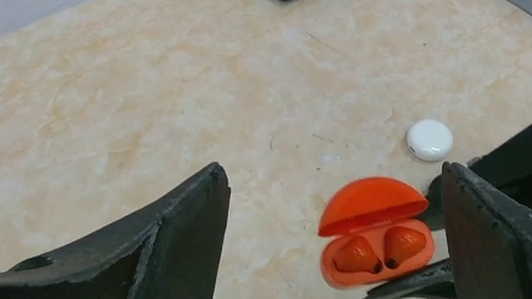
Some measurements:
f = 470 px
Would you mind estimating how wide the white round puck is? 49 mm
